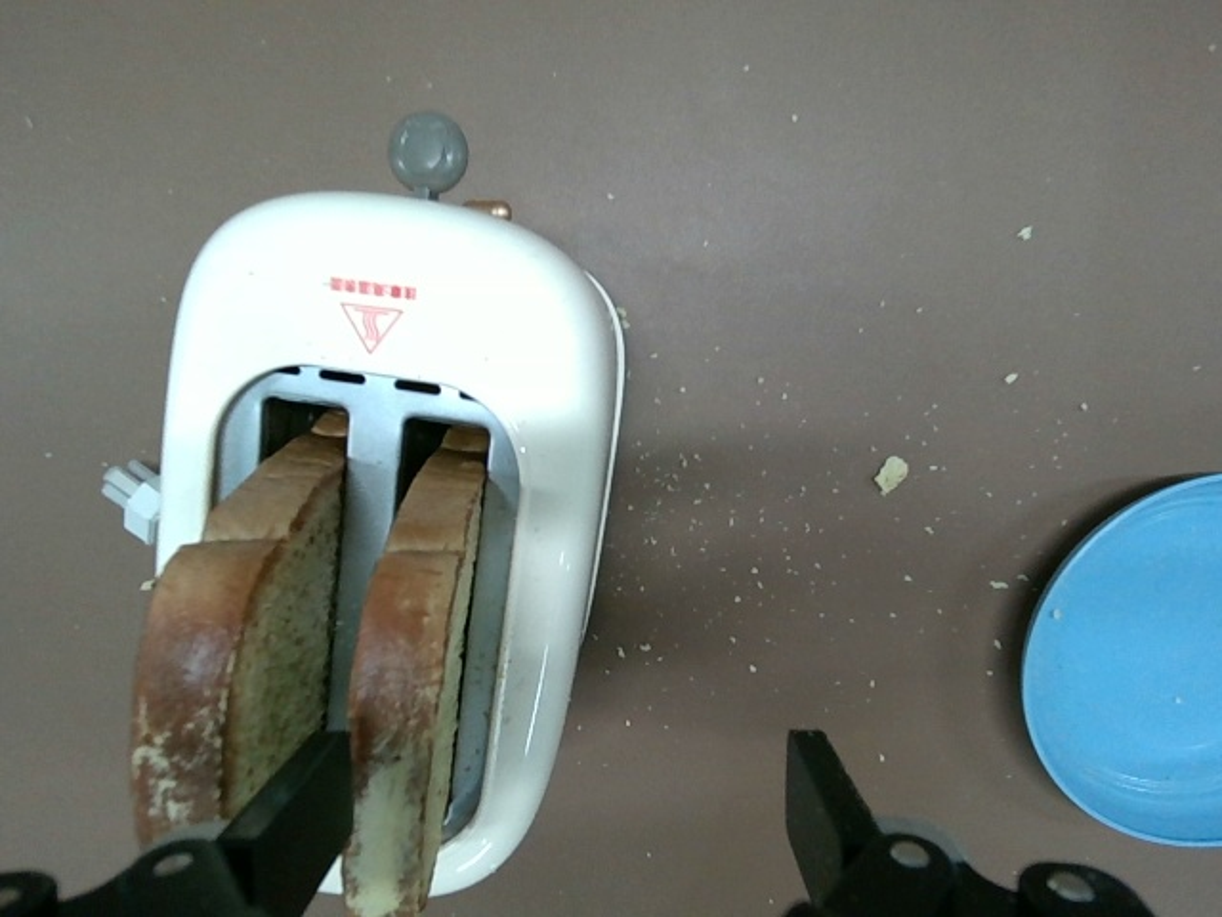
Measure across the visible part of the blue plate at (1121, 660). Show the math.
True span ≈ 16.5 cm
Opposite edges: (1121, 512), (1121, 830)
Span in pixels = 830 - 512 = 318 px
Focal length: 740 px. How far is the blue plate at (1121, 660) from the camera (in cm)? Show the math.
Distance from the camera = focal length × true span / span in pixels = 740 × 16.5 / 318 = 38.4 cm
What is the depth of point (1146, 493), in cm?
37.2
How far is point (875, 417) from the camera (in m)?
0.368
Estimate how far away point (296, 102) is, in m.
0.346
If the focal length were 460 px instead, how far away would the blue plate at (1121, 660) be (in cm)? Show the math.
Distance from the camera = focal length × true span / span in pixels = 460 × 16.5 / 318 = 23.9 cm
